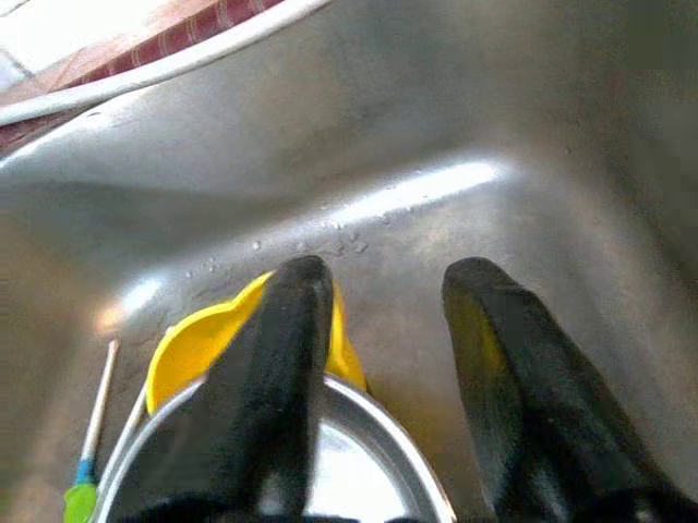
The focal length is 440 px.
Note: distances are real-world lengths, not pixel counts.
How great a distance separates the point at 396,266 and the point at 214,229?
12.8 cm

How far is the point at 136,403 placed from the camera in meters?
0.29

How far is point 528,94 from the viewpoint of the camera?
20.8cm

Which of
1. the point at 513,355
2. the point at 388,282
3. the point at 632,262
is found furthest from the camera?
the point at 388,282

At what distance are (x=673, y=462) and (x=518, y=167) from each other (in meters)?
0.15

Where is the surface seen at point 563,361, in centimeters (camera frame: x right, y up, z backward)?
(3.2, -1.6, -6.4)

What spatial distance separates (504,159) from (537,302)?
0.19 meters

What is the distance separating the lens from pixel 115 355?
32.0cm

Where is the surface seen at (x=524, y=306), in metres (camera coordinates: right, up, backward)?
(0.031, -0.009, -0.075)

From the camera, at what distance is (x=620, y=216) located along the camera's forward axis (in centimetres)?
20.1

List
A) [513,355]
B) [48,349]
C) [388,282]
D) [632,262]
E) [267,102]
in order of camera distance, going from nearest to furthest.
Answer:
[513,355] < [632,262] < [267,102] < [388,282] < [48,349]

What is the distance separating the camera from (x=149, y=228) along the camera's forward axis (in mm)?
299

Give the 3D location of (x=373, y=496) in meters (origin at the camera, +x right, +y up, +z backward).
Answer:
(0.011, -0.101, -0.182)

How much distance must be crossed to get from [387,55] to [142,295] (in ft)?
0.80

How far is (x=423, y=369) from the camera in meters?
0.23

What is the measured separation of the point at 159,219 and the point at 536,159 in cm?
23.6

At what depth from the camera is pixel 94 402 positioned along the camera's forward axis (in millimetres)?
305

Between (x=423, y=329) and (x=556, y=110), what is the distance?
0.13 m

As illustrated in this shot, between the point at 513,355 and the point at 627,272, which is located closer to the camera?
the point at 513,355

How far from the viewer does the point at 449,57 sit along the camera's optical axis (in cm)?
20.8

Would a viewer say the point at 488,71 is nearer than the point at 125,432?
Yes

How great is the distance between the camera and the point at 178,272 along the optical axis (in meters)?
0.32

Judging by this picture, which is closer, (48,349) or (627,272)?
(627,272)
